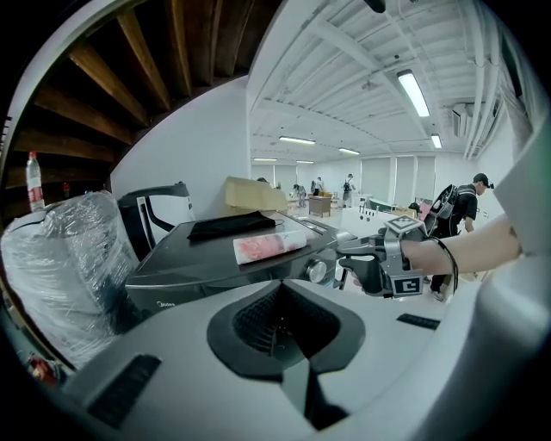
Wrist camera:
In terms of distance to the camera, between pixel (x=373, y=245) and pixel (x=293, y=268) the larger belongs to pixel (x=293, y=268).
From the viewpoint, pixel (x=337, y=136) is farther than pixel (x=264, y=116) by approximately 1.0 m.
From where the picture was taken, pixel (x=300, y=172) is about 6.2 m away.
